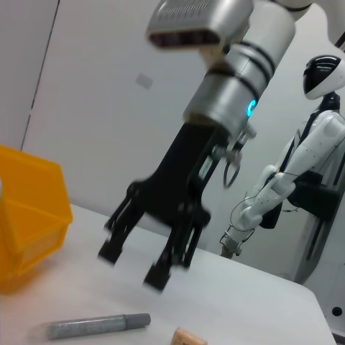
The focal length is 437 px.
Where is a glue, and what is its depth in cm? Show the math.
Position in the image: (96, 325)
Opposite edges: (28, 334), (150, 320)
Size in pixels = sqrt((150 - 28)^2 + (334 - 320)^2) = 123 px
True size ≈ 12.3 cm
Distance from the camera = focal length * true size / size in pixels = 437 * 12.3 / 123 = 43.7 cm
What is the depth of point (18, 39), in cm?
72.5
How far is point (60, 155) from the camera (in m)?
0.85
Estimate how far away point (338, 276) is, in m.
1.91
